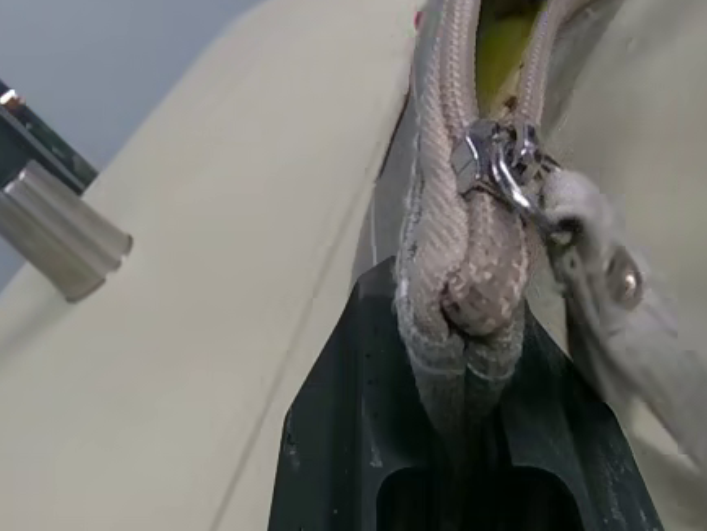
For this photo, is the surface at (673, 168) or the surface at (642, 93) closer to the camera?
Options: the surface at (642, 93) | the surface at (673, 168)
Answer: the surface at (673, 168)
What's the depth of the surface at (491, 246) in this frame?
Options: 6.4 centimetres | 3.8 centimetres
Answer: 6.4 centimetres
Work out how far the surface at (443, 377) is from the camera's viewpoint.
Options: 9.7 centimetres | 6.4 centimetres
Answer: 6.4 centimetres
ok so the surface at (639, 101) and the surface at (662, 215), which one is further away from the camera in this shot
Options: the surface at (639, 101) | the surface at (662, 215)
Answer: the surface at (639, 101)
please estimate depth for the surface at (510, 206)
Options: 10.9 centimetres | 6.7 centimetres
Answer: 6.7 centimetres
